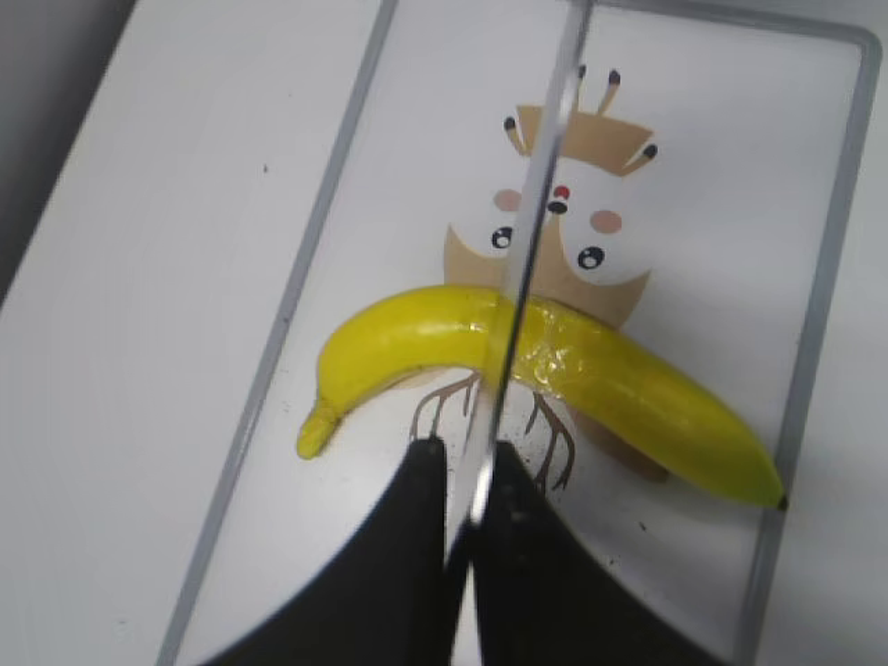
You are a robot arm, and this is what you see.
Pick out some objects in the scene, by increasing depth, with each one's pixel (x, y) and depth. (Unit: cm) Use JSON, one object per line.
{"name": "yellow banana", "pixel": [565, 354], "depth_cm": 25.8}
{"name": "white cutting board", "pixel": [727, 221], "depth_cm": 29.0}

